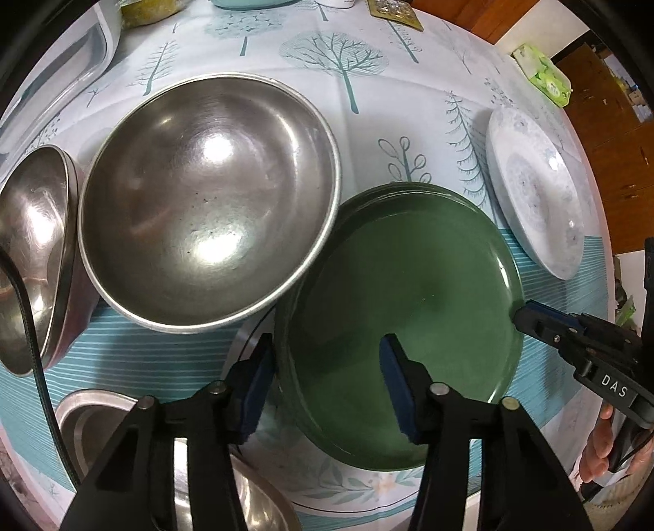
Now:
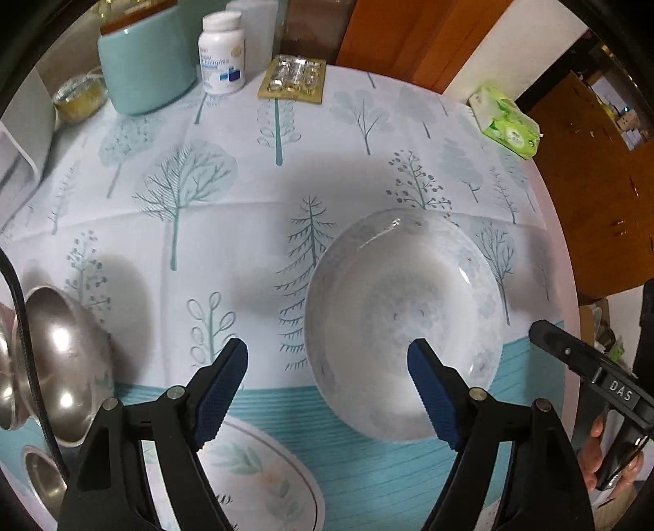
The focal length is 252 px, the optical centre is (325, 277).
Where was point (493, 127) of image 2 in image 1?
[537, 76]
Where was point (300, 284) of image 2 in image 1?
[464, 145]
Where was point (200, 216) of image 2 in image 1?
[369, 79]
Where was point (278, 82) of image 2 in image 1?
[385, 9]
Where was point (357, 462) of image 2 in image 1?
hidden
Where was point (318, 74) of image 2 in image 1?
[410, 11]
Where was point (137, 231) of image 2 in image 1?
[297, 80]
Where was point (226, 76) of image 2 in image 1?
out of view
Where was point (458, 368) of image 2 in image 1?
[559, 238]
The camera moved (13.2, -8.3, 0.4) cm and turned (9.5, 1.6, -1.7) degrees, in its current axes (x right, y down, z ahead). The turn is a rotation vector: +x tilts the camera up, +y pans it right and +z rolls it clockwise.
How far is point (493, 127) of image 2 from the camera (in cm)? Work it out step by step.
Match in image 1: (537, 76)
Lens distortion: too large to triangulate
Depth ≈ 27.9 cm
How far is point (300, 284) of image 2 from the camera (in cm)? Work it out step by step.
Match in image 1: (464, 145)
Lens distortion: too large to triangulate
Depth ≈ 18.2 cm
